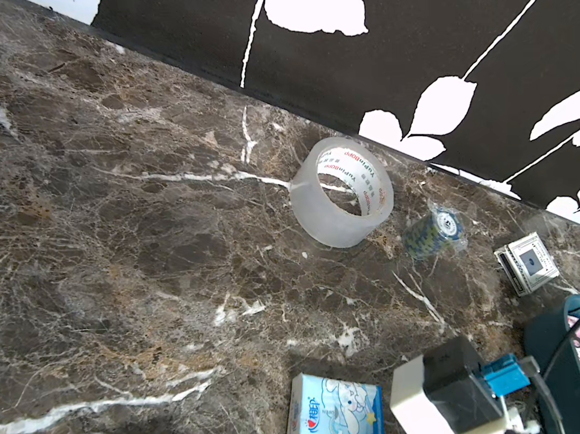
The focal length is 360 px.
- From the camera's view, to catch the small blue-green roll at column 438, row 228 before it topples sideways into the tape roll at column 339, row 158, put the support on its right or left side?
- left
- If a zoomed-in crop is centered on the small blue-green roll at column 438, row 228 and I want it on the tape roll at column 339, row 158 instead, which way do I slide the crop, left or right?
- left
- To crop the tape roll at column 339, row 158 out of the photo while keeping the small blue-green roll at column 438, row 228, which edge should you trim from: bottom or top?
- top
